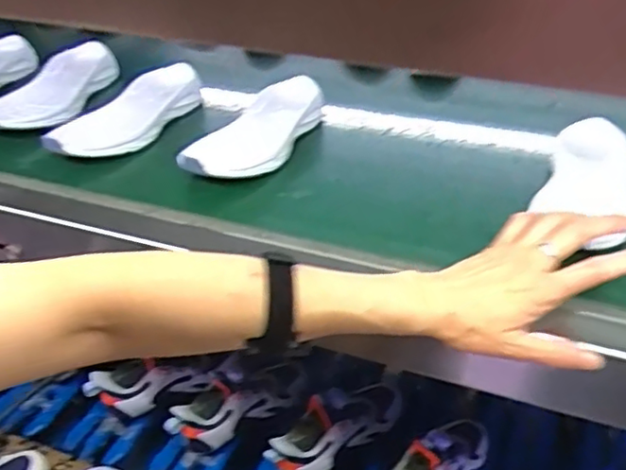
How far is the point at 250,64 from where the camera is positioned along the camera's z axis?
0.862 metres

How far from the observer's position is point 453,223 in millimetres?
569

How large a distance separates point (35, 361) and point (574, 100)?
0.660 meters

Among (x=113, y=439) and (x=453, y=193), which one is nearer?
(x=453, y=193)

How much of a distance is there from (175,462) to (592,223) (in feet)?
2.105

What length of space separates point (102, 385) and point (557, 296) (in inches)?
26.07

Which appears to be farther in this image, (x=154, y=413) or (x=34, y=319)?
(x=154, y=413)

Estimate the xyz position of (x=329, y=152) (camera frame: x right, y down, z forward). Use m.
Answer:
(0.019, -0.089, 0.681)

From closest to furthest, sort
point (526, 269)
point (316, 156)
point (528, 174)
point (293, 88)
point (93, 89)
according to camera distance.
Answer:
point (526, 269) < point (528, 174) < point (316, 156) < point (293, 88) < point (93, 89)

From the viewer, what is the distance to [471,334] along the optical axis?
0.429 meters

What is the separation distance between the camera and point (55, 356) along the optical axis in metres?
0.365

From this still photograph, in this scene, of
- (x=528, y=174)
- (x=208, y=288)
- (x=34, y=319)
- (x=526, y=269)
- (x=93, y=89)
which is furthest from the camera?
(x=93, y=89)

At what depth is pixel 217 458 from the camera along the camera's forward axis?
83.8 centimetres

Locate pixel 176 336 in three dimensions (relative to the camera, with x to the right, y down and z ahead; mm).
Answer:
(-87, 65, 398)

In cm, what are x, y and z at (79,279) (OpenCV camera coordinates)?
(-14.0, 2.7, 37.9)

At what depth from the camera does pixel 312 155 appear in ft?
2.237

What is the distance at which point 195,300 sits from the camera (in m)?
0.389

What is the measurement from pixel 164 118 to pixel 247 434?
455 mm

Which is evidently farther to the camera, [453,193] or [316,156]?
[316,156]

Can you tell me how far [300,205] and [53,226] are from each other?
0.239 m

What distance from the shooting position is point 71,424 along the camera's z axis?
0.893m

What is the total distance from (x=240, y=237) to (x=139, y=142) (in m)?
0.216

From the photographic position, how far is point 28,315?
353mm
